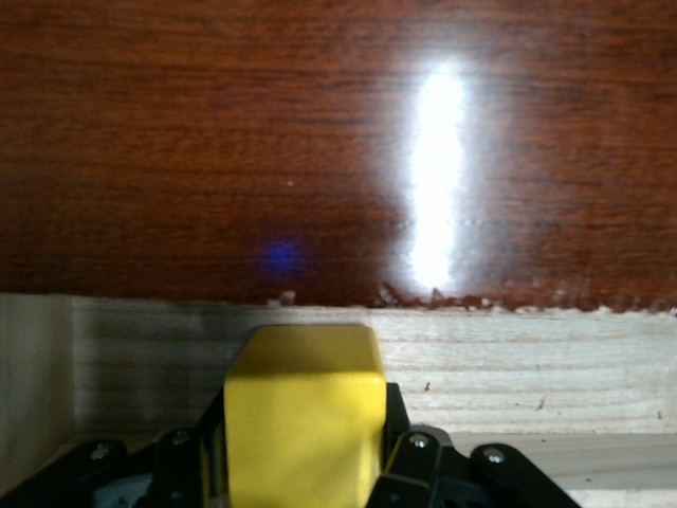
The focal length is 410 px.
How far back from the lens is the point at (333,231)? Roughly 8.9 cm.
camera to the block distance pls Roughly 12.4 cm.
Of the two, the point at (197,122) and the point at (315,453), which one is farther back? The point at (315,453).
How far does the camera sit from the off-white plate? Not visible.
